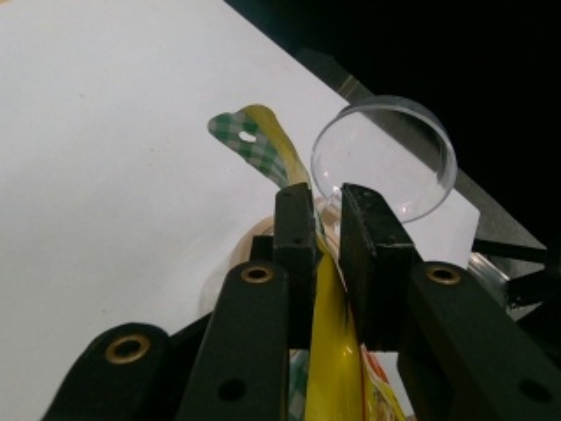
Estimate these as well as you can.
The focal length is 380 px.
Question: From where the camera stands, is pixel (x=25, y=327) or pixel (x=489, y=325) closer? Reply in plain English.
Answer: Pixel (x=489, y=325) sits closer.

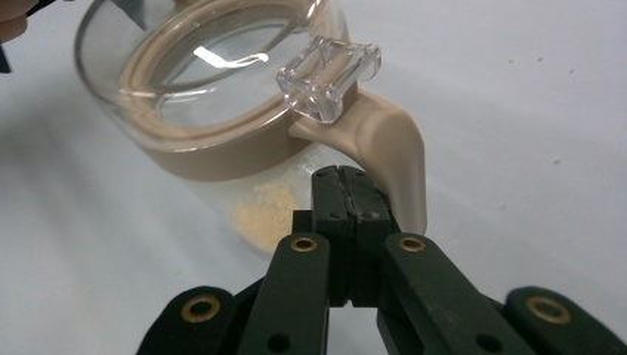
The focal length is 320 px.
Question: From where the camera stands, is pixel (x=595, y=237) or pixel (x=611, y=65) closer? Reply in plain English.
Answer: Pixel (x=595, y=237) sits closer.

